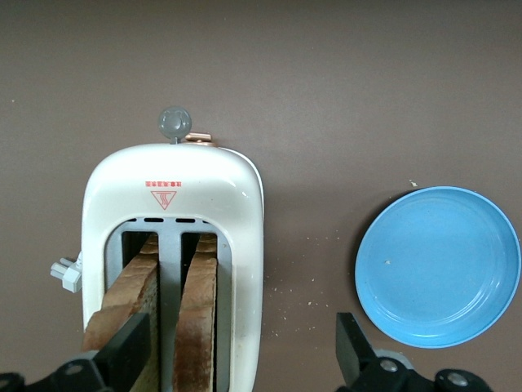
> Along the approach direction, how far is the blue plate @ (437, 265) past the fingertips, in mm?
223 mm
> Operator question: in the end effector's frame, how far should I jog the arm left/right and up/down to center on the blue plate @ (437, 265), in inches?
Right by 8.9 in, down by 1.6 in
